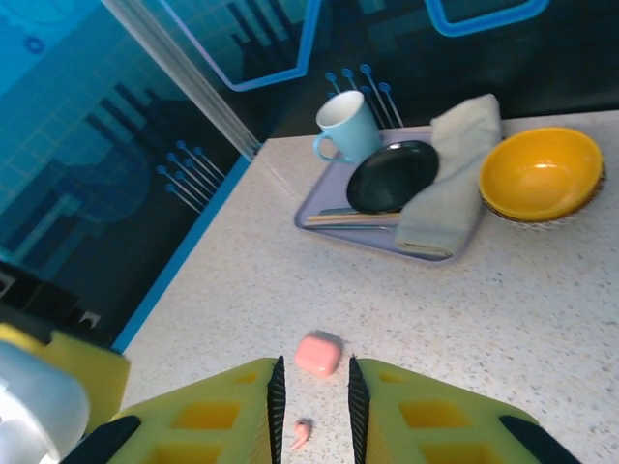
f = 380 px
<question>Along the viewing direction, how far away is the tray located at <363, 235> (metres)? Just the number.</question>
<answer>0.565</answer>
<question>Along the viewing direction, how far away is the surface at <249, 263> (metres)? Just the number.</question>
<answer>0.679</answer>
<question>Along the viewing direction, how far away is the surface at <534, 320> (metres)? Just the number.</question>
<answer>0.379</answer>
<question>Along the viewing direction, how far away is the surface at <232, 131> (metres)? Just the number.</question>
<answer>0.918</answer>
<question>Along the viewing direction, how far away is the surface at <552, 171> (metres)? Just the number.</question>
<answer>0.415</answer>
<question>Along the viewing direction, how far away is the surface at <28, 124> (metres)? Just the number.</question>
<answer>0.646</answer>
